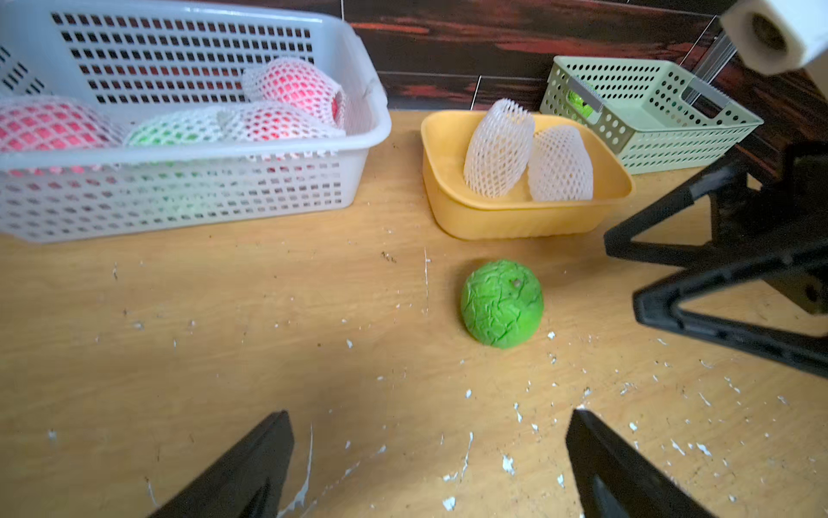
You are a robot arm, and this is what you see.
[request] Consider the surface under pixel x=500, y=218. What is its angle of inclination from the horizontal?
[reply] 83°
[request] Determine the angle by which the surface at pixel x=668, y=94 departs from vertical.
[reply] 4°
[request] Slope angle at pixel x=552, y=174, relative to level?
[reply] 45°
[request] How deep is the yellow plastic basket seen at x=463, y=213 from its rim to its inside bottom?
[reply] 57 millimeters
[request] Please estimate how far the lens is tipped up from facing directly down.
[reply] 37°
